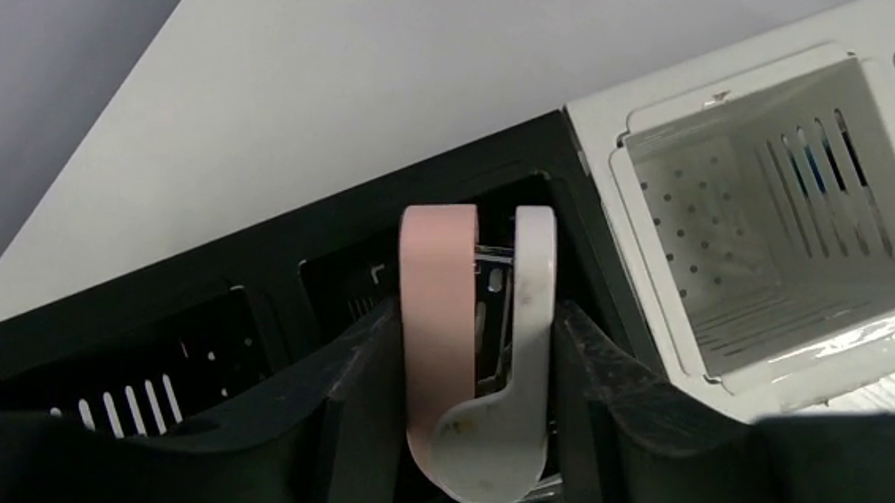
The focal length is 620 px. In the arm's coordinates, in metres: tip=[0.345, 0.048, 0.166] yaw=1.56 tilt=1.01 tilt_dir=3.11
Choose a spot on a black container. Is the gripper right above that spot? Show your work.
Black container: at (263, 258)
Going straight down, the gripper lands at: (479, 310)
Offset right in the picture ≈ -0.060 m
Offset up in the picture ≈ 0.014 m
Picture right, in the arm's axes = (cos(yaw), sin(yaw)) = (cos(1.56), sin(1.56)) = (0.011, 1.000)
Picture up, in the arm's axes = (-sin(yaw), cos(yaw)) = (-1.000, 0.011)
Move = offset right × picture right + offset up × picture up = -0.060 × (0.011, 1.000) + 0.014 × (-1.000, 0.011) = (-0.015, -0.060) m
Target = tip + move = (0.345, 0.048) + (-0.015, -0.060) = (0.330, -0.012) m
Length of the move = √((-0.015)² + (-0.060)²) = 0.062 m
Lined up (within 0.02 m)? 0.062 ≥ 0.02, so no
